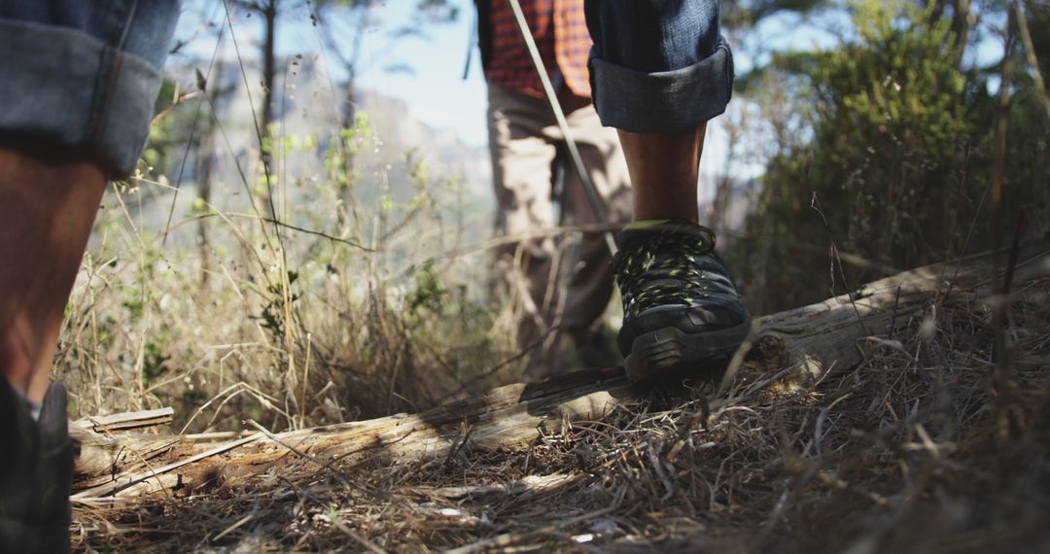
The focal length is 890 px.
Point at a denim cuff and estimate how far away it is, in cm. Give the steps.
Position in the image: (663, 93)
Opposite edges: (594, 102), (732, 85)
Span in pixels = √((732 − 594)² + (102 − 85)²) = 139 px
Physical span ≈ 15.3 cm
Distance from the camera = focal length × physical span ÷ span in pixels = 890 × 15.3 ÷ 139 = 98.0 cm
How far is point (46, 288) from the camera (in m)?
0.695
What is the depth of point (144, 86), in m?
0.727
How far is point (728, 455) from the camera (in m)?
0.826
